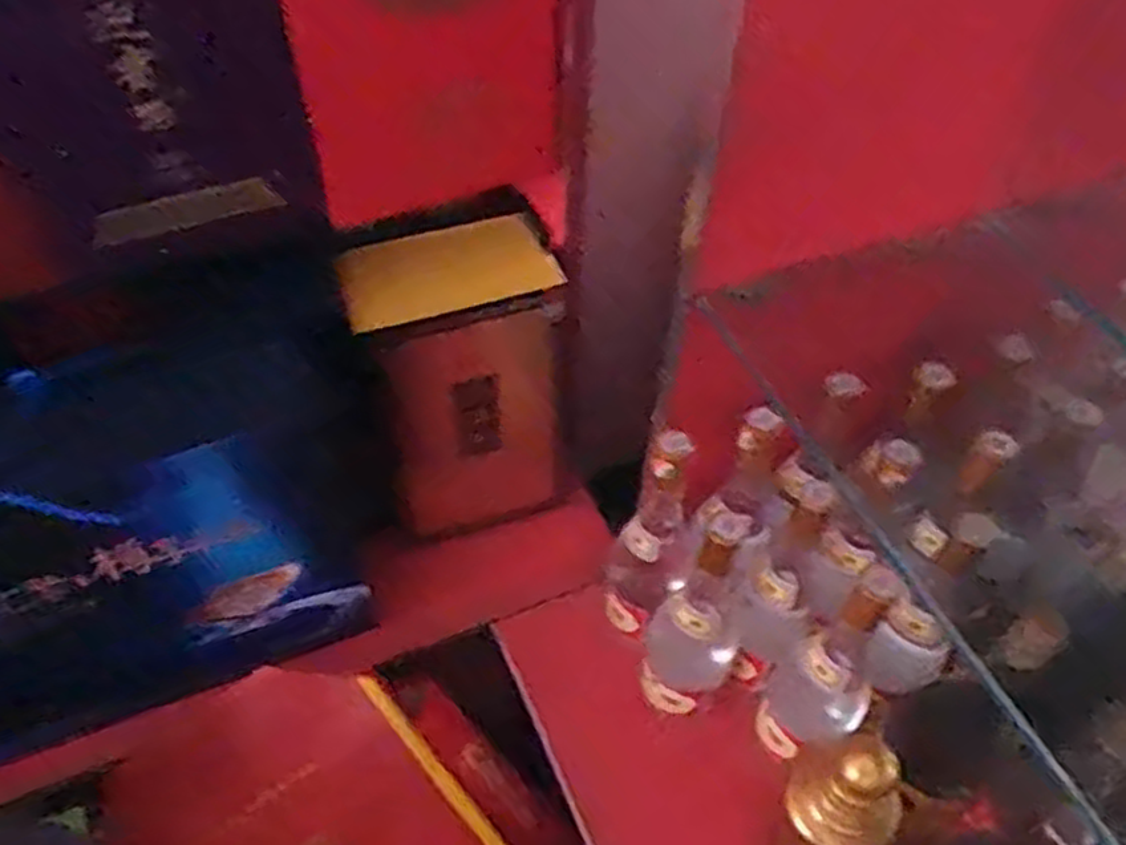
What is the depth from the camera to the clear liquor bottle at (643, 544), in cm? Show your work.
Edge pixels: (683, 431), (619, 630)
Real size across the line of sight ≈ 17.4 cm
Size in pixels = √((683 − 619)² + (630 − 431)²) = 209 px
Focal length ≈ 930 px
Depth = focal length × real size / size in pixels = 930 × 17.4 / 209 = 77.4 cm
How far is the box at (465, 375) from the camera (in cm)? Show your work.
Edge pixels: (438, 229), (516, 517)
Real size across the line of sight ≈ 27.3 cm
Size in pixels = √((516 − 438)² + (517 − 229)²) = 298 px
Depth = focal length × real size / size in pixels = 930 × 27.3 / 298 = 85.2 cm
